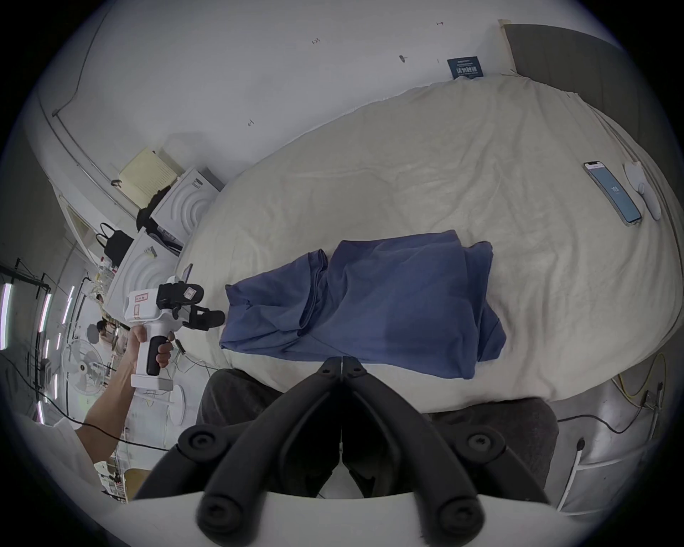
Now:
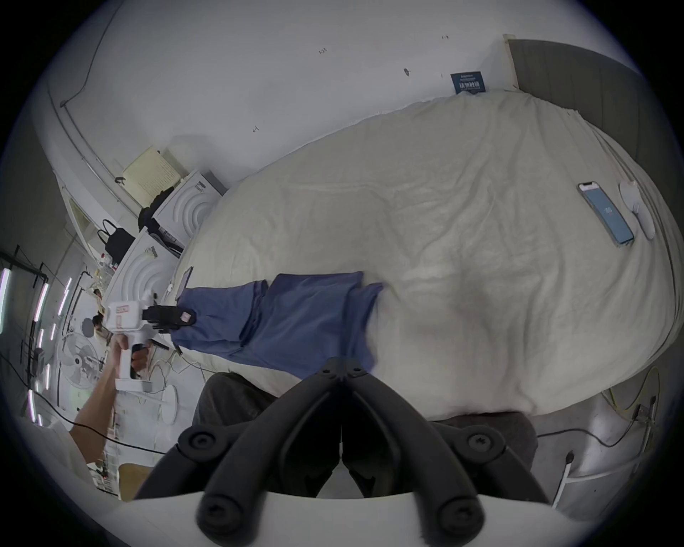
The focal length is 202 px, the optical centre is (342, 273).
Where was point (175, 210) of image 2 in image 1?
[172, 208]
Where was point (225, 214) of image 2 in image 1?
[223, 208]
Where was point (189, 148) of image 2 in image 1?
[184, 146]
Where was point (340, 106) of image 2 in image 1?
[335, 95]
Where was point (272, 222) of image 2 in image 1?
[270, 212]
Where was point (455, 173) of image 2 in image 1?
[459, 153]
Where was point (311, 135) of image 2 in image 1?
[307, 125]
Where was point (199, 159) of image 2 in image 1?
[195, 156]
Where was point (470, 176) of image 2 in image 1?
[474, 155]
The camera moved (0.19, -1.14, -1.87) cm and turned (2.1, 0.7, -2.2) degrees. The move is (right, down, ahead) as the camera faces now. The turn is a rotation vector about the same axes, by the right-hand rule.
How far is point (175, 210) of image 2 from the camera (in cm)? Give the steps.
Match in image 1: (172, 208)
Lens distortion: too large to triangulate
Estimated depth ≈ 104.6 cm
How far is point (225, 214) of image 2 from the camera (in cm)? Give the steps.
Match in image 1: (223, 208)
Lens distortion: too large to triangulate
Estimated depth ≈ 88.8 cm
